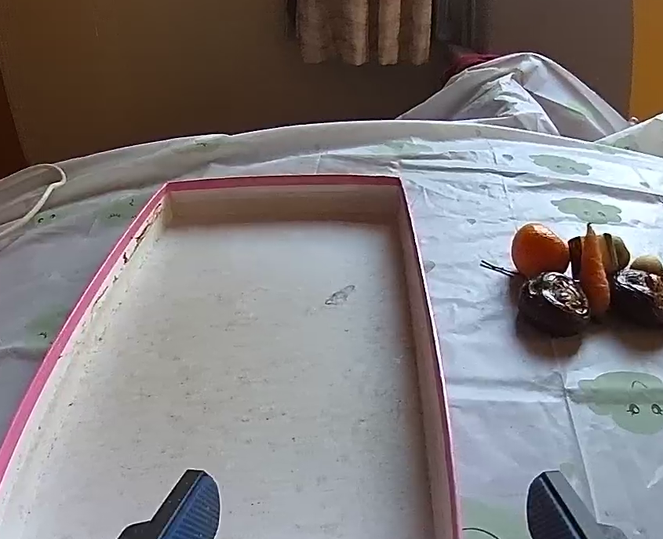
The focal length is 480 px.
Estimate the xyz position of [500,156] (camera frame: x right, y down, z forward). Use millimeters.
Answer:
(167, -118, 459)

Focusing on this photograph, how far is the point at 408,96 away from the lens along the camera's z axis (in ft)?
4.01

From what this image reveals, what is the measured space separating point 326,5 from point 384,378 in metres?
1.04

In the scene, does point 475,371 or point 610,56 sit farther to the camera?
point 610,56

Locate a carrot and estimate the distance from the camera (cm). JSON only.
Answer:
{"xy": [595, 273], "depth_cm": 26.1}

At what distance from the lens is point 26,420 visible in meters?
0.18

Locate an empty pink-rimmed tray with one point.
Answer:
(430, 298)

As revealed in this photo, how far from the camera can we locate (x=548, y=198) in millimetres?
393

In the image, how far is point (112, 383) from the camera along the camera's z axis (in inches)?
9.13

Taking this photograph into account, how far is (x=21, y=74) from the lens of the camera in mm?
1305

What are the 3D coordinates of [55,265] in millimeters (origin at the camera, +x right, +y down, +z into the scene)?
(-222, -11, 344)

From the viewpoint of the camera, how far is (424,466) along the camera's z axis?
187mm

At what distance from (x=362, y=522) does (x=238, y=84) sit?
1.32 metres

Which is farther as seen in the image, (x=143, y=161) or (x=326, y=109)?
(x=326, y=109)

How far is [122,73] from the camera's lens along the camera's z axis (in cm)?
129.8

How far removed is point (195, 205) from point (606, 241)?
0.29m

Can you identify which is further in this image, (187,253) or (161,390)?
(187,253)

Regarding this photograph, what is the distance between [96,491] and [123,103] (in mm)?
1436

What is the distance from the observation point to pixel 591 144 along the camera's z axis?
515 millimetres
